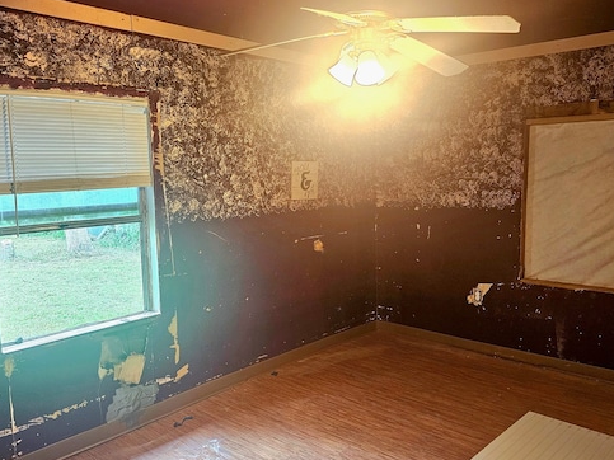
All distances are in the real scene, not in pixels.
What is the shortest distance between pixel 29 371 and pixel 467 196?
10.8ft

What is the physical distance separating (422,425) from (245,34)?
2659mm

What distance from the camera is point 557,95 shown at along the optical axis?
3.73 m

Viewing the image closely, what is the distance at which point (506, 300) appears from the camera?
162 inches

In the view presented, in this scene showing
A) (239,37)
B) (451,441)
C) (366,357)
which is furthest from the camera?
(366,357)

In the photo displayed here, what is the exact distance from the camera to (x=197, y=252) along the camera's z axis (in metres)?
3.39

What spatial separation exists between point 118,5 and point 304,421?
2.58 metres

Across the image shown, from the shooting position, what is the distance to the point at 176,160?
10.5 ft

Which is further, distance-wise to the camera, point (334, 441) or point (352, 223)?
point (352, 223)

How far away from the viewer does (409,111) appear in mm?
4476

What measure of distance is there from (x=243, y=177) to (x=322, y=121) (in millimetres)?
974

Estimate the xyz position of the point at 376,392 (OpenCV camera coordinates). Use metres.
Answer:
(0.48, 1.11, 3.56)

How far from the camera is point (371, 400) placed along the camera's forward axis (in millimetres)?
3429

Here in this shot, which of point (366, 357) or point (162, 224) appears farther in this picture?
point (366, 357)

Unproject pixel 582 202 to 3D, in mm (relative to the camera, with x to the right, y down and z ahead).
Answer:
(1943, -192, 3704)

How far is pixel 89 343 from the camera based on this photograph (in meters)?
2.86

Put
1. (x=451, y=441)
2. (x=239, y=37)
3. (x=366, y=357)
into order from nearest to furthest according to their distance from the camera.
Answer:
(x=451, y=441)
(x=239, y=37)
(x=366, y=357)

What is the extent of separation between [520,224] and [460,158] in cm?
70

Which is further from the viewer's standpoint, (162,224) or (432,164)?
(432,164)

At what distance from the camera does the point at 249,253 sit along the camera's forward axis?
12.3 ft

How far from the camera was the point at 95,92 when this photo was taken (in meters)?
2.78

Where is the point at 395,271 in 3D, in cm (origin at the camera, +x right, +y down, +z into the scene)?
(81, 38, 474)

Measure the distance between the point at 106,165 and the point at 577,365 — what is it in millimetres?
3476
